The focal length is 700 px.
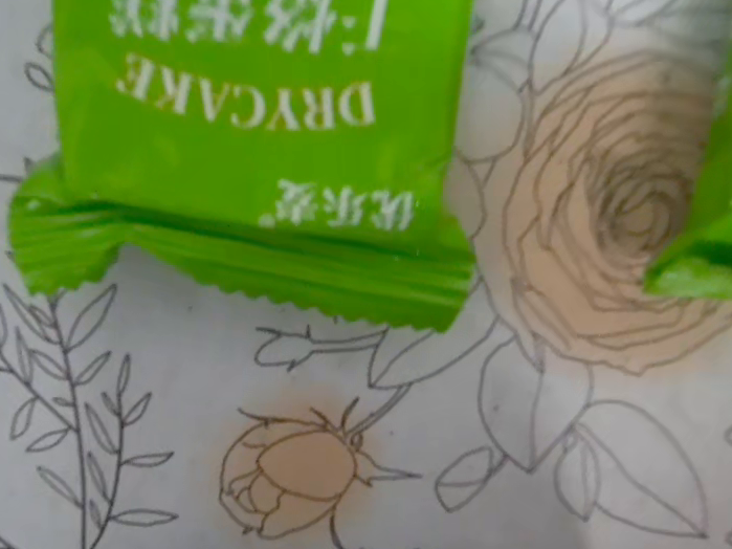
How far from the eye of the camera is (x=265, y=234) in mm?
80

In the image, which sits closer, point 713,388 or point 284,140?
point 284,140

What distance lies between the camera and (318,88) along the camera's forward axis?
77 mm

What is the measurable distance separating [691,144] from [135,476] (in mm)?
85

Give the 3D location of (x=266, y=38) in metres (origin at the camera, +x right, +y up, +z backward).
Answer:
(-0.011, 0.024, -0.075)

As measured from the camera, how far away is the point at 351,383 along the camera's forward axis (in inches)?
3.78

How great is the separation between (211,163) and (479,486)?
57 millimetres

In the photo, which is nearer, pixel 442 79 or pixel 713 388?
pixel 442 79

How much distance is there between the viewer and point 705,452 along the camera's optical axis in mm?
102

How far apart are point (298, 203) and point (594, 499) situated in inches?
2.35

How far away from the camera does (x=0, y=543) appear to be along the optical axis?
0.096 meters

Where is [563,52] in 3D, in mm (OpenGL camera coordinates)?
(24, 26, -91)

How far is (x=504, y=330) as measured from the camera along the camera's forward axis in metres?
0.097

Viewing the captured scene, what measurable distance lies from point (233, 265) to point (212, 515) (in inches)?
1.50

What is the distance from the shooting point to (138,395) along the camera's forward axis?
94mm

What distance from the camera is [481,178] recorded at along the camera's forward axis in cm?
9.3

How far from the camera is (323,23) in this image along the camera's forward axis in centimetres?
7.6

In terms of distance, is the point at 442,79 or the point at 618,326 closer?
the point at 442,79

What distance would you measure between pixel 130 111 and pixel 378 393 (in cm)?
4.7

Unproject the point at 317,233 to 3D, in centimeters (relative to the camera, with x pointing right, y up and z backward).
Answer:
(-0.6, 0.4, -7.9)

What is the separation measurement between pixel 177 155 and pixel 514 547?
0.229 feet
